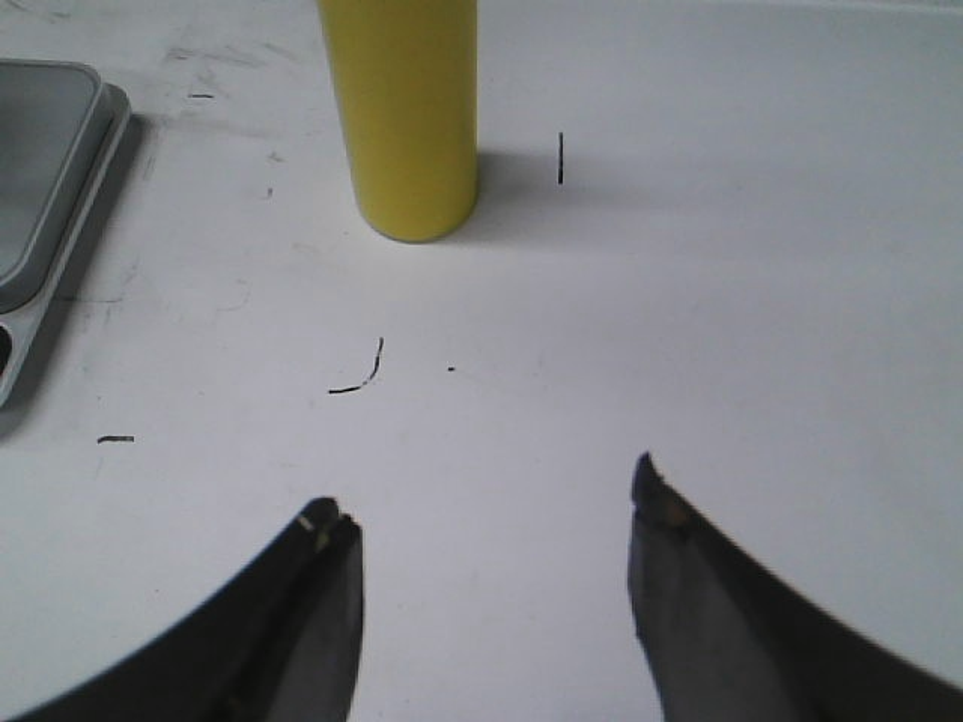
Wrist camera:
Question: How much do the fingers need to go left or right to get in line with the cup at pixel (402,56) (centimeters)? Count right as positive.
Answer: -3.2

Question: What 3D move, in the hand's own frame, puts the fingertips on the scale at pixel (65,119) (centimeters)? Count right and up and forward as positive.
Answer: -20.8, 4.5, 28.4

Question: I need the approach-axis distance from the fingertips to the cup at pixel (402,56). (in centimeters)
Answer: 20.0

Question: I'd like to know the vertical offset, gripper frame, from my fingers' line to the cup at pixel (402,56). (in centimeters) Use signs: + is up.
Answer: 7.4

